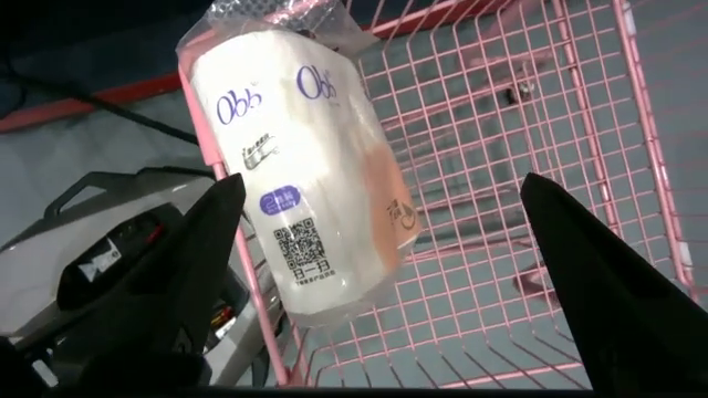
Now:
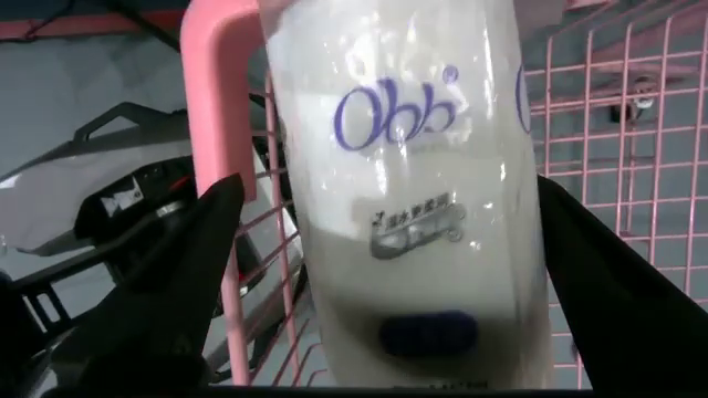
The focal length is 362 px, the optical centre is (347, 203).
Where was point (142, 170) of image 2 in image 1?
[116, 230]
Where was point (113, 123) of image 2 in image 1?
[81, 193]
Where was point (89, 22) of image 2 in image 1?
[41, 111]
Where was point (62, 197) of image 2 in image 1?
[40, 272]
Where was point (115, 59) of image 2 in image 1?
[71, 139]
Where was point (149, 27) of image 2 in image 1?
[102, 103]
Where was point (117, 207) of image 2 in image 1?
[97, 271]
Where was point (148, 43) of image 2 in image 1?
[101, 118]
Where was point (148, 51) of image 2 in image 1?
[102, 124]
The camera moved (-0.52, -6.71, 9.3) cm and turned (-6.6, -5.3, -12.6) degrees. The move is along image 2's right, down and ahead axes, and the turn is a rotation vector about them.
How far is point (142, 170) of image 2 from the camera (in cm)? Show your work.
In image 1: (116, 230)
Lens distortion: small
Corrected for the turn = (116, 230) rotated by (6.6, 5.3, 12.6) degrees = (163, 143)
Disparity in y = 143 - 170 = -27 px
Pixels from centre = 143 - 203 = -60 px
Depth = (focal length · move down - pixels from centre · move ahead) / disparity = (362 · (-6.71) - (-60) · 9.3) / (-27) = (-2429.02 - (-558)) / (-27) = -1871.02 / (-27) = 69.3 cm
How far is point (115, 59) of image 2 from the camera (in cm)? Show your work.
In image 1: (71, 139)
Lens distortion: small
Corrected for the turn = (71, 139) rotated by (6.6, 5.3, 12.6) degrees = (136, 46)
Disparity in x = 136 - 115 = 21 px
Pixels from centre = 136 - 347 = -211 px
Depth = (focal length · move right - pixels from centre · move ahead) / disparity = (362 · (-0.52) - (-211) · 9.3) / 21 = (-188.24 - (-1962.3)) / 21 = 1774.06 / 21 = 84.5 cm
